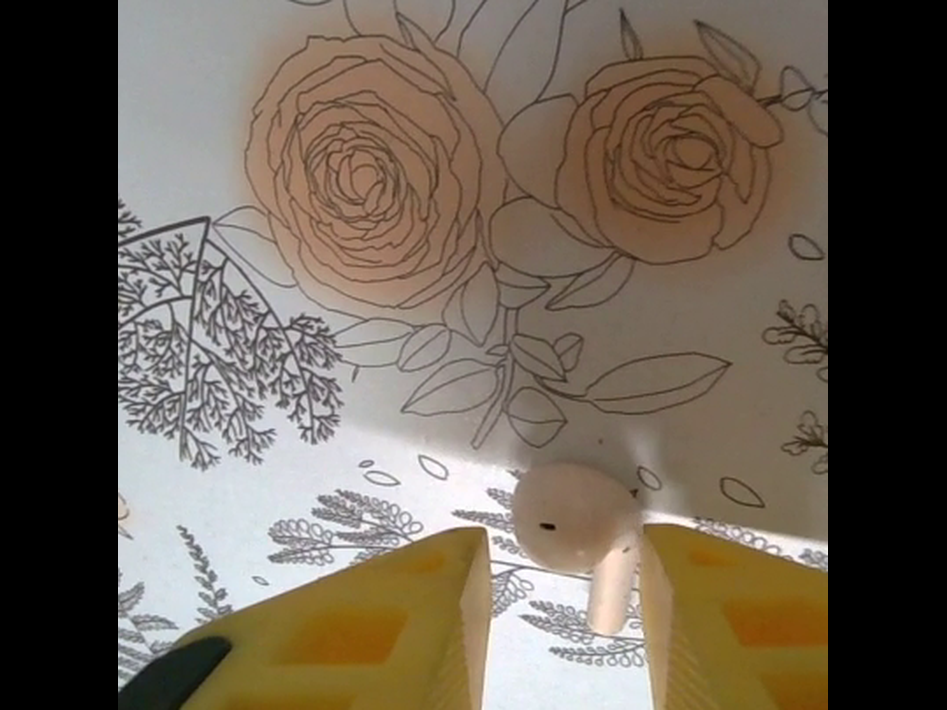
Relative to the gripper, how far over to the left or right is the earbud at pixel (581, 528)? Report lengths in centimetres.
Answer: 0.2 cm right.
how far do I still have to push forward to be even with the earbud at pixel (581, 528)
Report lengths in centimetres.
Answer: About 0.6 cm.
